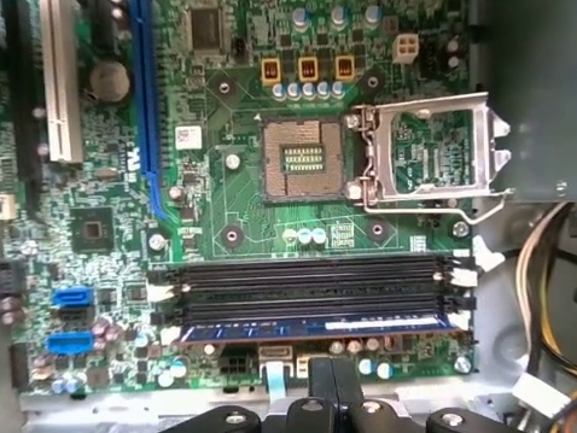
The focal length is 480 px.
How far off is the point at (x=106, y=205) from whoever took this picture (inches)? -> 9.7
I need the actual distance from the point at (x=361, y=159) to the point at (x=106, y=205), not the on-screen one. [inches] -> 5.2
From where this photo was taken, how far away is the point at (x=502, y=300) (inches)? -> 10.1
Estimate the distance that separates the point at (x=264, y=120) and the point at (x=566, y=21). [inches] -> 5.3
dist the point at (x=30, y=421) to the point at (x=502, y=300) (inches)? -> 10.6
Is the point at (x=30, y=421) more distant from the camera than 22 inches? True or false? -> false
